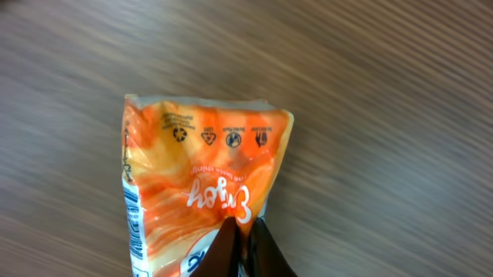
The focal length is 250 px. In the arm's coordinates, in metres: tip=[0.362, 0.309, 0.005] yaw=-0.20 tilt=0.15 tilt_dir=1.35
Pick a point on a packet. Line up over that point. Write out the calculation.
Packet: at (204, 145)
Spot straight below the gripper: (243, 207)
Offset right in the picture ≈ -0.012 m
Offset up in the picture ≈ 0.035 m
Picture right, in the arm's axes = (cos(yaw), sin(yaw)) = (cos(-0.20), sin(-0.20)) = (0.980, -0.199)
Picture up, in the arm's axes = (-sin(yaw), cos(yaw)) = (0.199, 0.980)
Move = offset right * picture right + offset up * picture up = -0.012 * (0.980, -0.199) + 0.035 * (0.199, 0.980) = (-0.005, 0.037) m
Goal = tip + move = (0.362, 0.309) + (-0.005, 0.037) = (0.357, 0.346) m
Length of the move = sqrt((-0.005)^2 + 0.037^2) = 0.037 m
Lined up before the move (within 0.02 m)? 0.037 >= 0.02, so no
